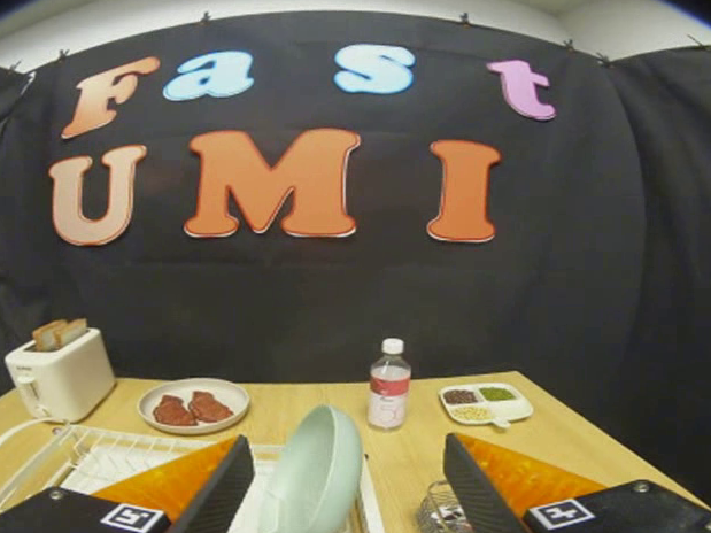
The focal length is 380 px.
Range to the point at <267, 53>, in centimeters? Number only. 66.9
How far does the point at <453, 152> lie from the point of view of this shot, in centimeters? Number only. 72.2
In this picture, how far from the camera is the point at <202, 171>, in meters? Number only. 0.685
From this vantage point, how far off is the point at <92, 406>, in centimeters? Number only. 51.2
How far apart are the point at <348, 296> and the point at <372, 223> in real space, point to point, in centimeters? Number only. 17.1
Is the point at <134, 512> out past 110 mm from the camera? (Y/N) N
